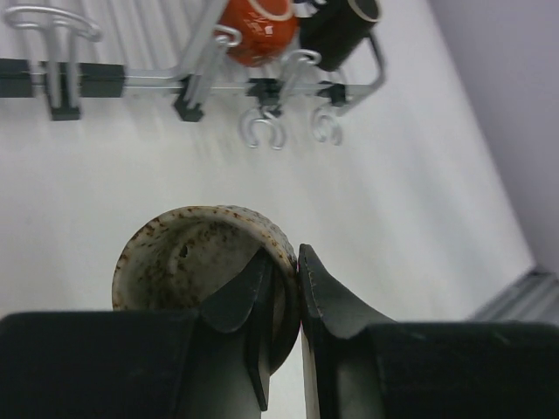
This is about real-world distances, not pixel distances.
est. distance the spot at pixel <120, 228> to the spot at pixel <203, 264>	7 in
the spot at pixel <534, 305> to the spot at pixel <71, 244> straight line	29 in
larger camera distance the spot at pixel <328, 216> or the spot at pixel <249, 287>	The spot at pixel <328, 216>
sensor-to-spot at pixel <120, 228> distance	12 in
